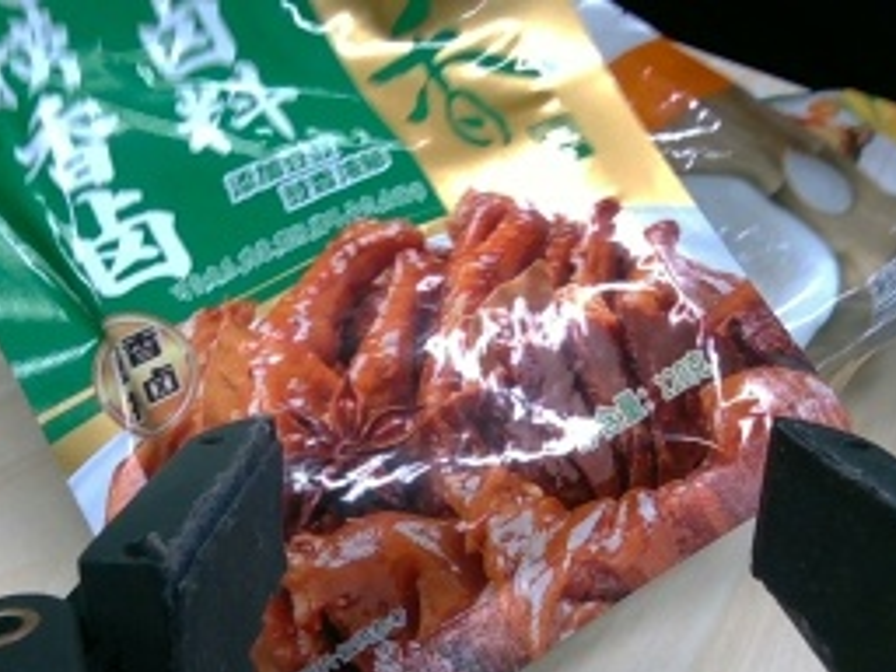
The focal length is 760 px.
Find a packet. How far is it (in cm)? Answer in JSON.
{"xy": [323, 215], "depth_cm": 17.0}
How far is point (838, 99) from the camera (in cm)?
28.0
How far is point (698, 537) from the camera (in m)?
0.163
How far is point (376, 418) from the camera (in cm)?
16.0
